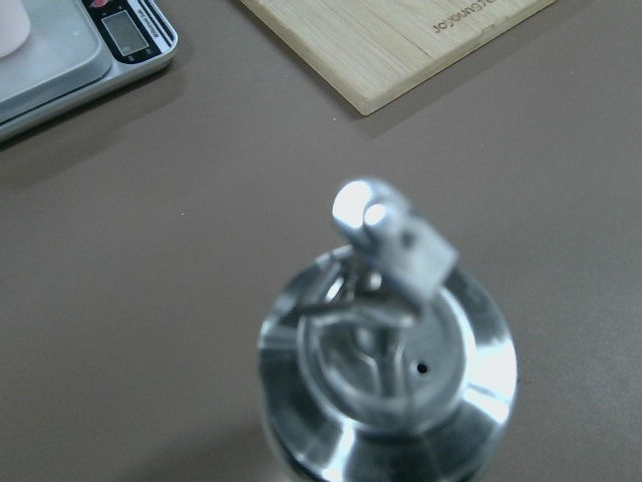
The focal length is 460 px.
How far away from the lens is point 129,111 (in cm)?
35.5

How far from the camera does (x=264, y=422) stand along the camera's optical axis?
0.776 feet

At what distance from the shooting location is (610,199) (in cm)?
29.1

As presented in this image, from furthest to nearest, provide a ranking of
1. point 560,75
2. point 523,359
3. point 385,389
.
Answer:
point 560,75
point 523,359
point 385,389

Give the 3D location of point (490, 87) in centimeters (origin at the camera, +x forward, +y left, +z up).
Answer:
(34.2, -12.4, 11.2)

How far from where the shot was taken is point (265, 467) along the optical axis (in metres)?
0.231

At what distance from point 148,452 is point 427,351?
204 millimetres

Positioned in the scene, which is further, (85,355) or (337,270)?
(85,355)

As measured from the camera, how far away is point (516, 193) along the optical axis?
29.8 cm

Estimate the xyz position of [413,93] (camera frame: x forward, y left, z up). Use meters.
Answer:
(0.344, -0.068, 0.108)

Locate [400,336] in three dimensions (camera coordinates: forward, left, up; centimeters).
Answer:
(9.0, -1.5, -1.9)

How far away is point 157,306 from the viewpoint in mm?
276

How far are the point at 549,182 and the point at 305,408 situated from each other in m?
0.264

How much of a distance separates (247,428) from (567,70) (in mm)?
331

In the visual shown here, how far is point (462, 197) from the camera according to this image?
0.981 feet

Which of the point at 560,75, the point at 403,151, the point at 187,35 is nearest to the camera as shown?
the point at 403,151

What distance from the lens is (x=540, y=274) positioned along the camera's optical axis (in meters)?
0.270

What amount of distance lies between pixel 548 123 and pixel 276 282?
0.716 ft

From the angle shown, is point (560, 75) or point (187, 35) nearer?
point (560, 75)

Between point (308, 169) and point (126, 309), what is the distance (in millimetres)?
146

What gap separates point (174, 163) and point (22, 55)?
14.0 centimetres

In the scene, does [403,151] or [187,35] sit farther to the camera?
[187,35]

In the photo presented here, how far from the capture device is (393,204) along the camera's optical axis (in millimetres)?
67
